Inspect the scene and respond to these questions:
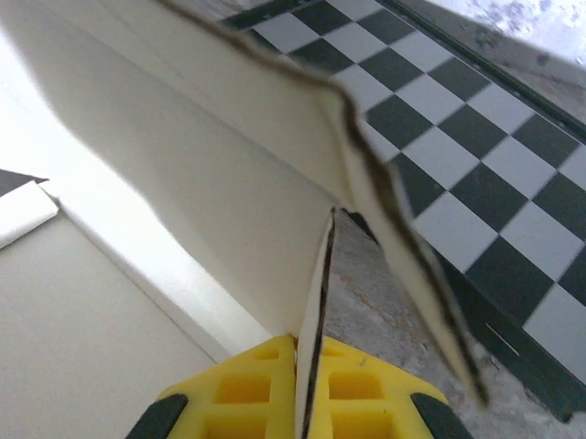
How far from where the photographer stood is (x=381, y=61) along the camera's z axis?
28.2 centimetres

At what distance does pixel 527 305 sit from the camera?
19.3cm

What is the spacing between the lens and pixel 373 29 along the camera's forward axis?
30.2 cm

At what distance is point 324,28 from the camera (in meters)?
0.29

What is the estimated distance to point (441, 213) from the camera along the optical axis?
0.712 ft

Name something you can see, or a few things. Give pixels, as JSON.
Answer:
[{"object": "paper box", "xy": [316, 293]}]

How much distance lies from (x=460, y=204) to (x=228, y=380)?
19.5 centimetres

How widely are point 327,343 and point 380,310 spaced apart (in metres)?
0.15

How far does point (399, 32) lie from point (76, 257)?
0.30 meters

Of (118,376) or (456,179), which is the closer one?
(118,376)

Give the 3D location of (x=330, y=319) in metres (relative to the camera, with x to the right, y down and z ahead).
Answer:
(0.023, 0.061, 0.219)

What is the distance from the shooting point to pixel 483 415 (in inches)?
7.93

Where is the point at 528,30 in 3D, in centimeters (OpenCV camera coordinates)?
(22.5, -18.2, 33.9)

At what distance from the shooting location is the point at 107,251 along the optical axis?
0.22 m

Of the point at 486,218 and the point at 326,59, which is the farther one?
the point at 326,59

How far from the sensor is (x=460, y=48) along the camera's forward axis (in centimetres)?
30.2

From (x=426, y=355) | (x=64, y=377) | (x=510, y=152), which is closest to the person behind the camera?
(x=64, y=377)

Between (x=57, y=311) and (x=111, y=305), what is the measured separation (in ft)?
0.10
